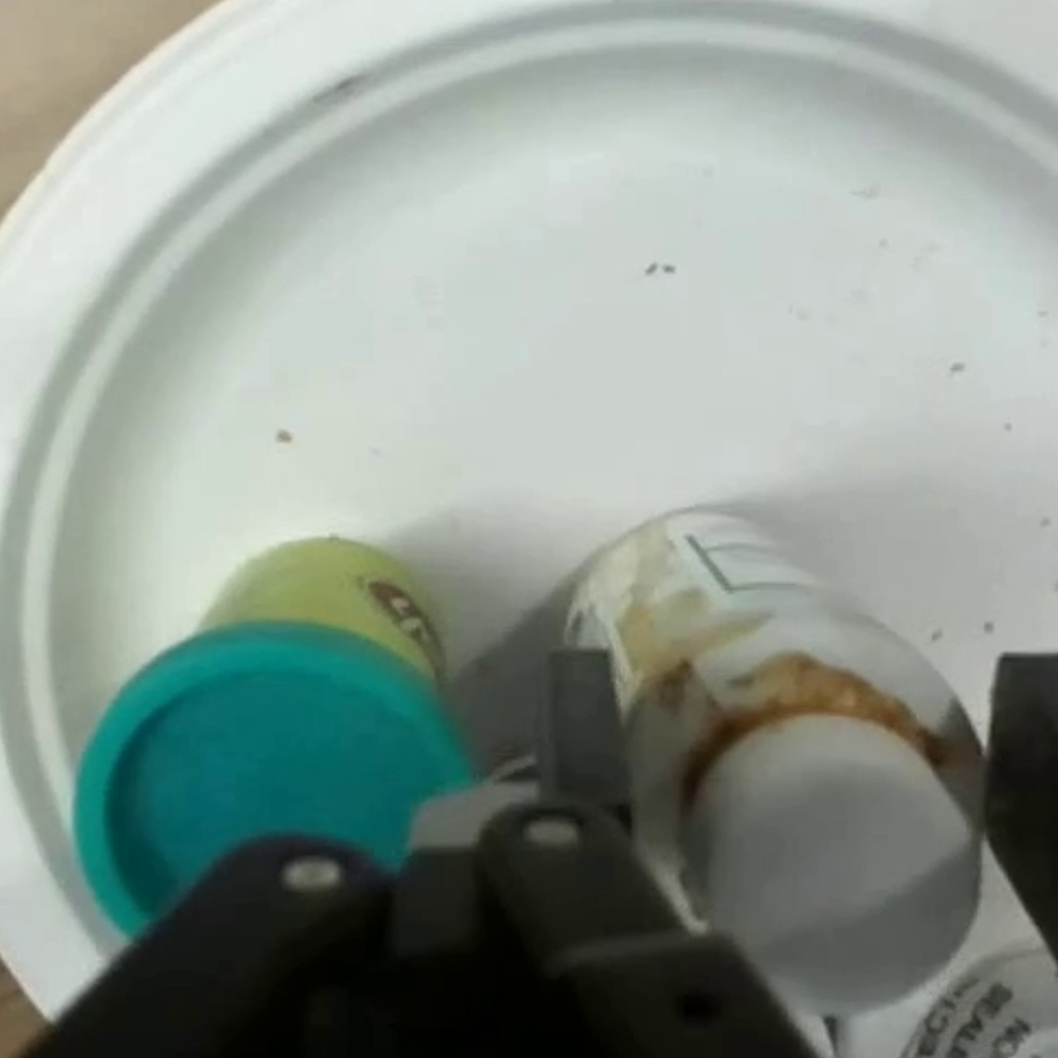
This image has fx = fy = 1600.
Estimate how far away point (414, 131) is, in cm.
21.5
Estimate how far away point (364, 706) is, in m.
0.194
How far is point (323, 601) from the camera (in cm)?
21.2
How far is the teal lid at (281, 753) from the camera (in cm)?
19.8
